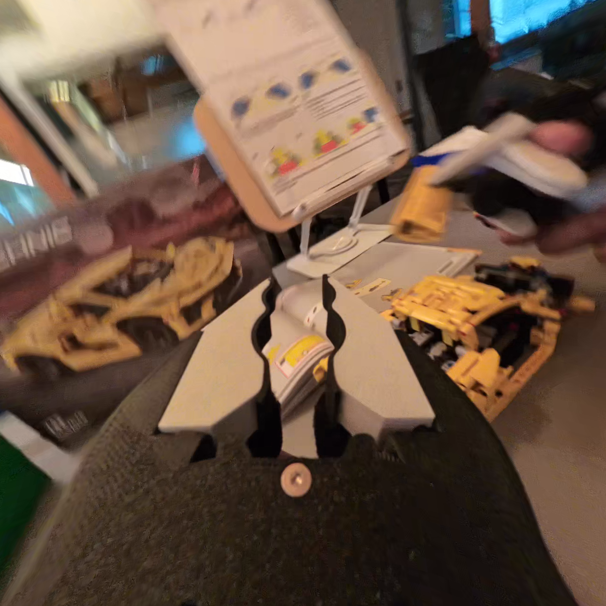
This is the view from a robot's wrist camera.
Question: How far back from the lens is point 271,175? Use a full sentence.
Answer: Point 271,175 has a depth from the camera of 40.9 centimeters.

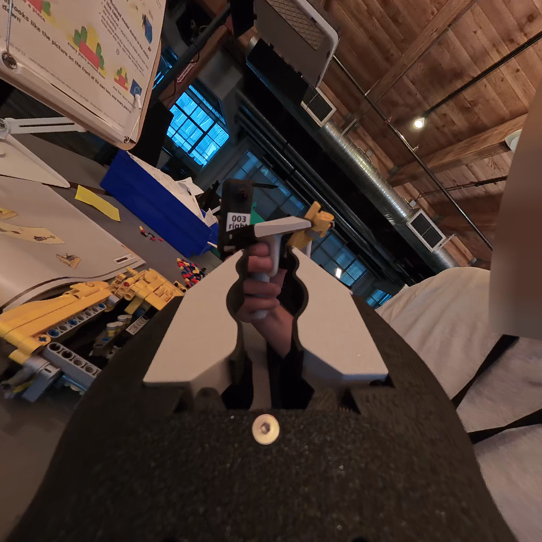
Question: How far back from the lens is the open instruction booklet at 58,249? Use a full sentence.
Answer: The open instruction booklet at 58,249 has a depth from the camera of 26.6 centimeters.

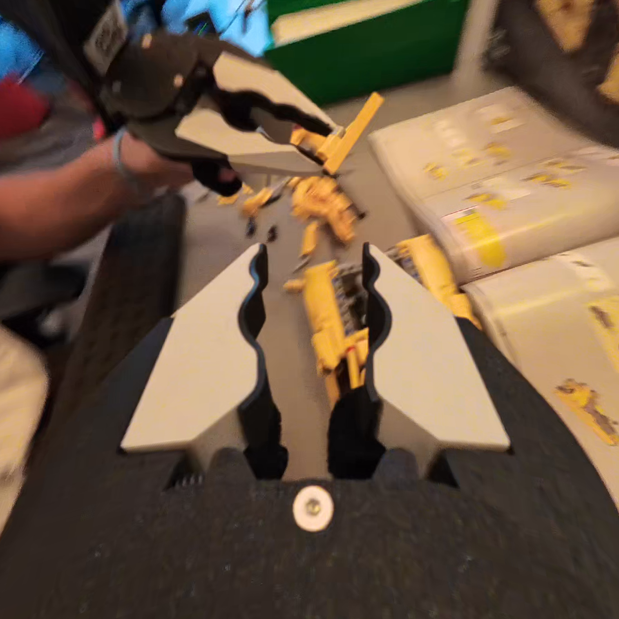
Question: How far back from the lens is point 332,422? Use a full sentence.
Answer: Point 332,422 has a depth from the camera of 26.2 centimeters.

